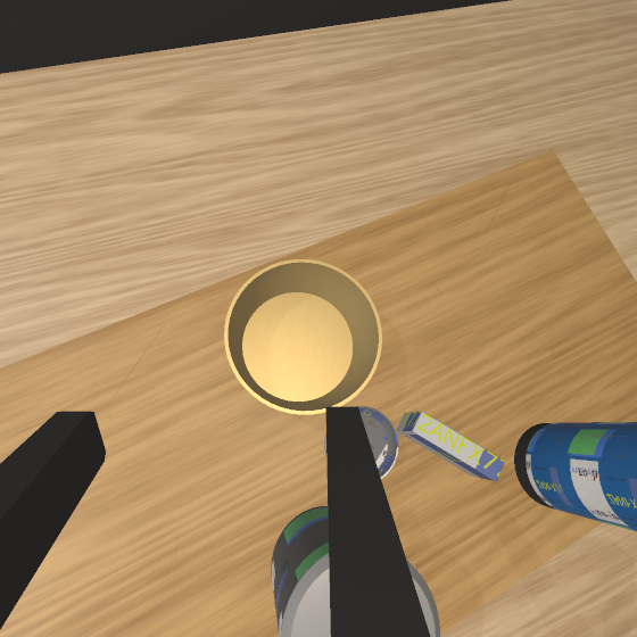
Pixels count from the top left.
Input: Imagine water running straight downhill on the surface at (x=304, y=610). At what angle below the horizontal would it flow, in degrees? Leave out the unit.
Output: 1
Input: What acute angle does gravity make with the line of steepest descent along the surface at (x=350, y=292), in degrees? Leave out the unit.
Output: 9
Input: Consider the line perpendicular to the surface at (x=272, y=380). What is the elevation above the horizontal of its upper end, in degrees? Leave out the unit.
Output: 90
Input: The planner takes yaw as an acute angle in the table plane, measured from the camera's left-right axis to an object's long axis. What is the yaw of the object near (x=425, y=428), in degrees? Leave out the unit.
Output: 30
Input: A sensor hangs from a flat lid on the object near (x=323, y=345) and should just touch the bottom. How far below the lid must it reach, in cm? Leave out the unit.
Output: 4.2
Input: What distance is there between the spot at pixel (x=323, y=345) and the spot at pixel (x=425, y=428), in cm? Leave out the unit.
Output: 9.4
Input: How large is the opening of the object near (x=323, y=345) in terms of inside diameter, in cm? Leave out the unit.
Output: 10.0
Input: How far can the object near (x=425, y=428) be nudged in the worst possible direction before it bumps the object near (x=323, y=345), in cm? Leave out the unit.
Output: 4.5
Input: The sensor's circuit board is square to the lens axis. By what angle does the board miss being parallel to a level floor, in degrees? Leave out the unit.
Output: 16
